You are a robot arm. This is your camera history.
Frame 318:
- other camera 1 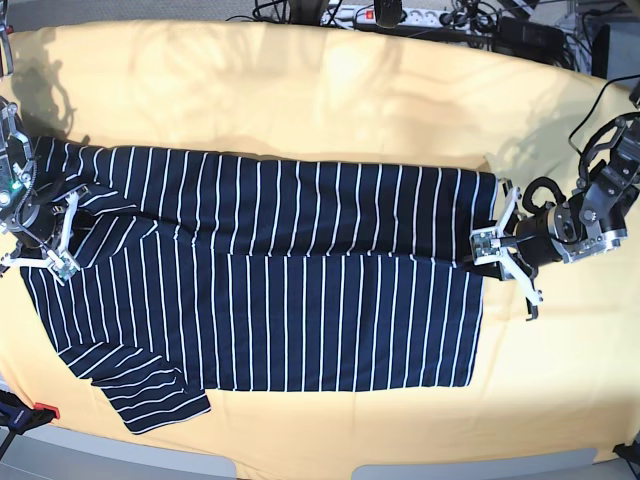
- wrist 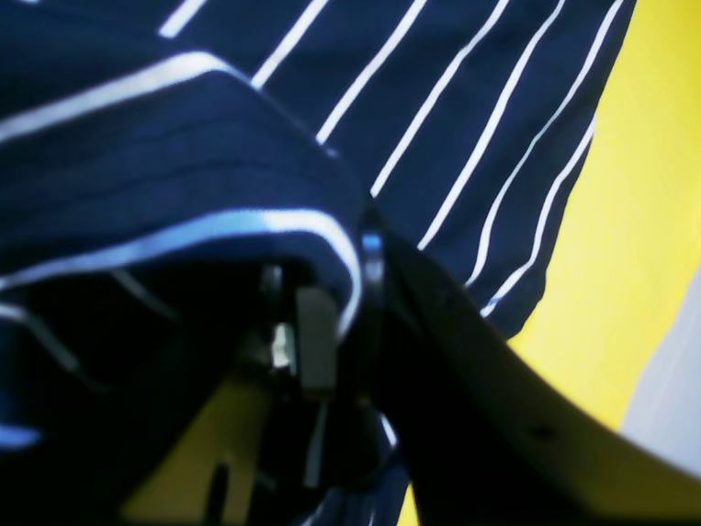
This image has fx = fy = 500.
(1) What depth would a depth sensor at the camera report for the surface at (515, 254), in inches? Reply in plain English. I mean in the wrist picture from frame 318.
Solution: The camera sees the surface at (515, 254) at a depth of 8.6 inches.
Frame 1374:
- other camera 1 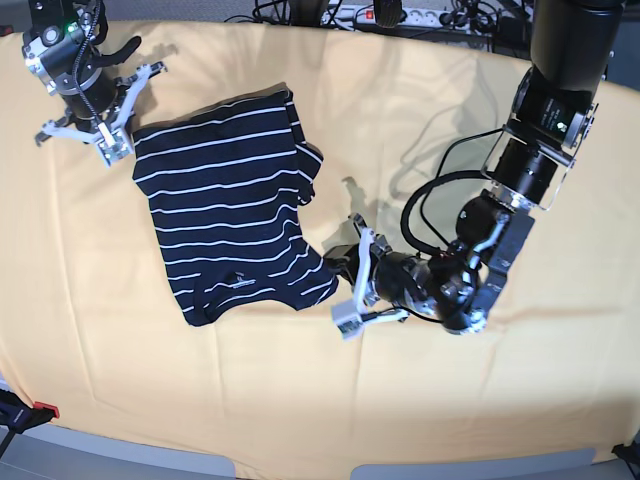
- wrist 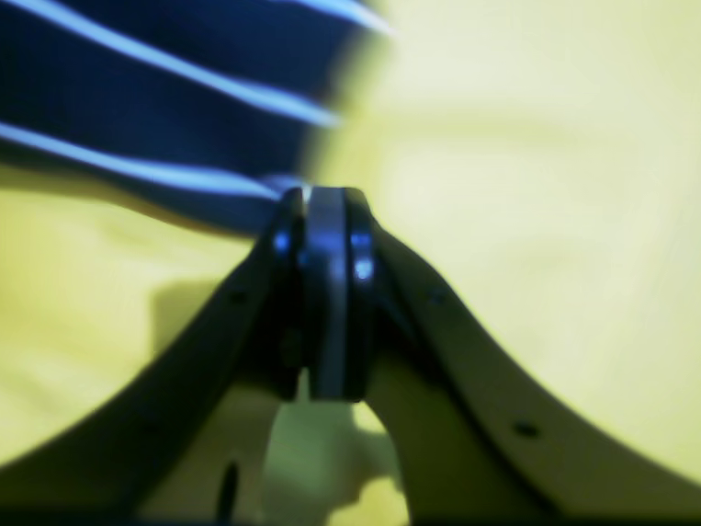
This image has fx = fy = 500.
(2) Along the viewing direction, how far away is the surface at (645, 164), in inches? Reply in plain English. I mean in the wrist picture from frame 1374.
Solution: The range from the camera to the surface at (645, 164) is 9.3 inches.
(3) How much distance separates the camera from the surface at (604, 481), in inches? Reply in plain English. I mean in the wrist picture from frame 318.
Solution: The distance from the camera to the surface at (604, 481) is 2.0 inches.
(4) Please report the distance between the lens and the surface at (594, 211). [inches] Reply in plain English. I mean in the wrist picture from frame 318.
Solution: The range from the camera to the surface at (594, 211) is 9.9 inches.
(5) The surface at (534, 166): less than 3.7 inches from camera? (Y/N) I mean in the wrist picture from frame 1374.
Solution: N.
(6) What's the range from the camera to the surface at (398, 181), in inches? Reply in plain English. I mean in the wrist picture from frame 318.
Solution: Seen from the camera, the surface at (398, 181) lies at a depth of 7.1 inches.
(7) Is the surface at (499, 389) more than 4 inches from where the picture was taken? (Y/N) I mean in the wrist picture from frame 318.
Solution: N.
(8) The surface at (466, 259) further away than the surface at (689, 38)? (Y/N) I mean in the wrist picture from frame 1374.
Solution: N.
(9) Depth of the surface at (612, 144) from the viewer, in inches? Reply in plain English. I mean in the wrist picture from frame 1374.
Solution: The distance between the lens and the surface at (612, 144) is 9.0 inches.
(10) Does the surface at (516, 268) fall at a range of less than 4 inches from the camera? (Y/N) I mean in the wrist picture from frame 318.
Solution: N.
